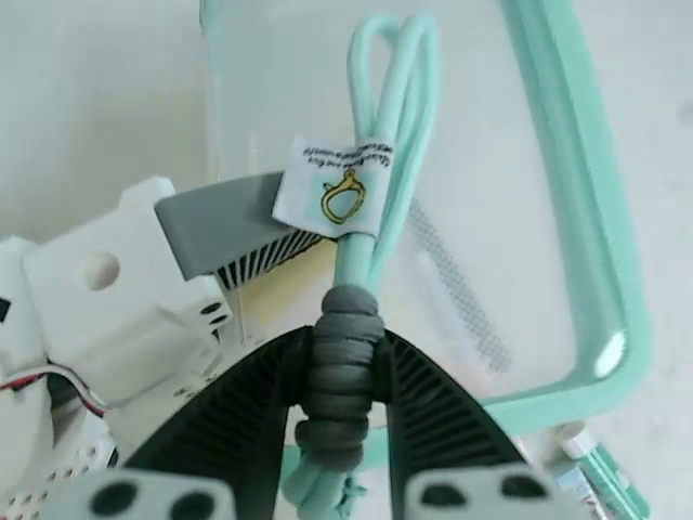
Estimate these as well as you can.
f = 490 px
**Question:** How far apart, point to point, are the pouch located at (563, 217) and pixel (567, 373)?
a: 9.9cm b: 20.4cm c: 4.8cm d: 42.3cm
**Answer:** a: 9.9cm

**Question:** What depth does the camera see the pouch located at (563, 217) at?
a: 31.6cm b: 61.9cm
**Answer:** a: 31.6cm

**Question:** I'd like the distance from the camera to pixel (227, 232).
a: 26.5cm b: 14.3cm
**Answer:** b: 14.3cm

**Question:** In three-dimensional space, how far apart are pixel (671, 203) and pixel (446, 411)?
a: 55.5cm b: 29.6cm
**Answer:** b: 29.6cm

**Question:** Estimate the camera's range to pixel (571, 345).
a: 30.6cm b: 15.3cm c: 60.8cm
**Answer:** a: 30.6cm

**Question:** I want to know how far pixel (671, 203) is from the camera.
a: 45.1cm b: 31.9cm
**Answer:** b: 31.9cm

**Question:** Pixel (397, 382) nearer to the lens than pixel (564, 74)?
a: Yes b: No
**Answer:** a: Yes

